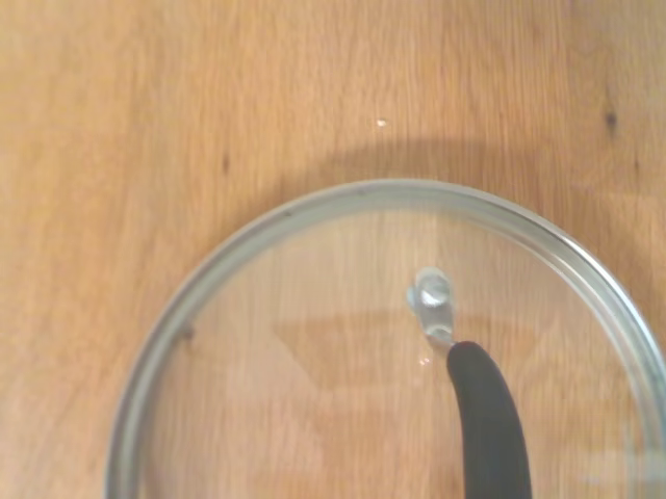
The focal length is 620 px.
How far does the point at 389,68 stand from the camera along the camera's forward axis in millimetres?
219

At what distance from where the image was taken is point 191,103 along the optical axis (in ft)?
0.669

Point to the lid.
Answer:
(343, 344)

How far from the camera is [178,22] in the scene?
207 mm

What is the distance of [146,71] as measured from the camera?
20.2 centimetres

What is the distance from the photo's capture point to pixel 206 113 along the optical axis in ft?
0.670

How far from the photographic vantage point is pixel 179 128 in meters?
0.202

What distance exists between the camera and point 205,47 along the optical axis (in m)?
0.208
